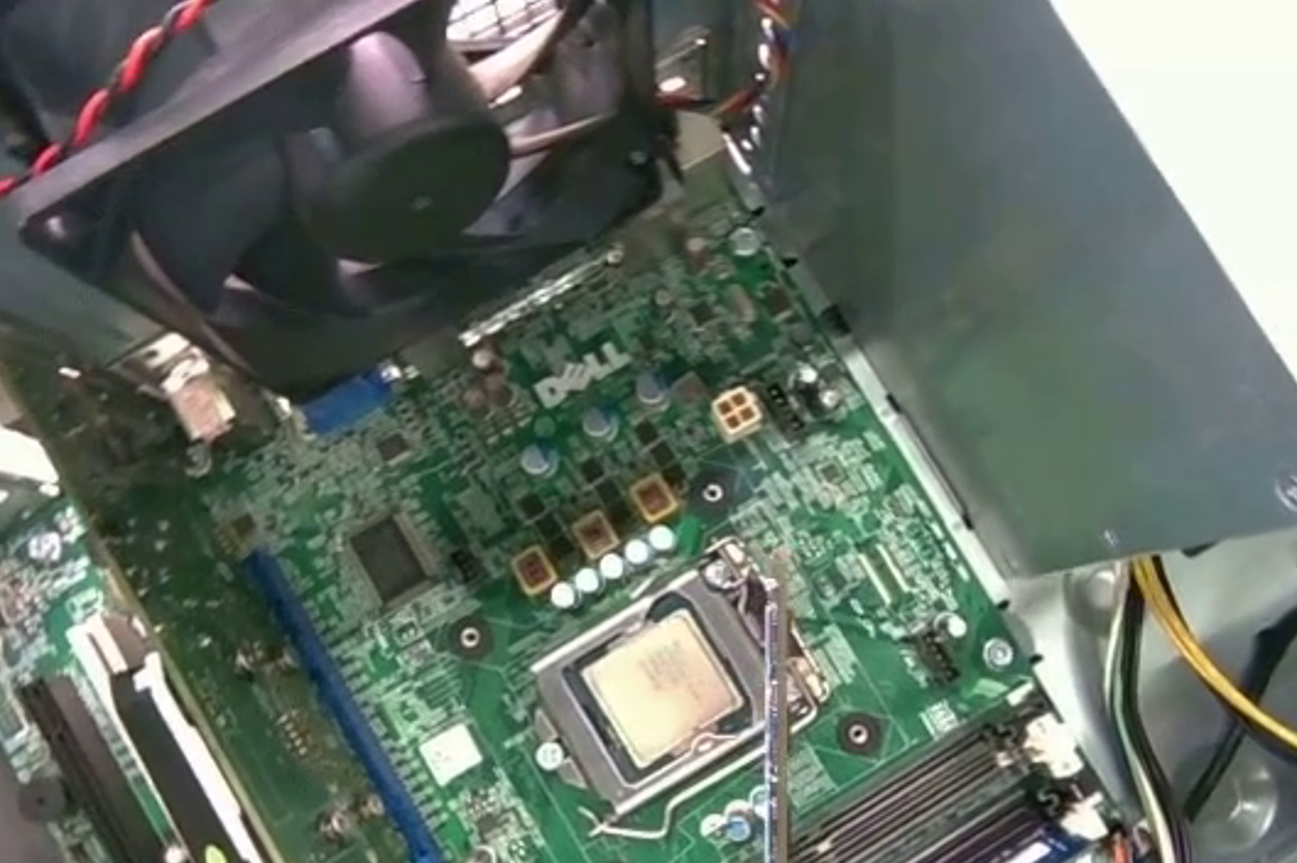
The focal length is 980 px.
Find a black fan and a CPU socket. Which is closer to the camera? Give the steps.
Black fan: pixel (395, 180), depth ≈ 15.8 cm
CPU socket: pixel (653, 695), depth ≈ 25.2 cm
Comparison: 15.8 < 25.2
Closer: black fan
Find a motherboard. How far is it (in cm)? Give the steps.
Position in the image: (368, 692)
Endpoints: (28, 813), (977, 576)
Apparent size = √((977 - 28)² + (813 - 576)²) = 978 px
True size ≈ 25.3 cm
Depth = focal length × true size / apparent size = 980 × 25.3 / 978 = 25.4 cm
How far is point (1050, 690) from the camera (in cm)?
27.1
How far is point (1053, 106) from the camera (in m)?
0.14
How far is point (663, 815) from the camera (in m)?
0.26
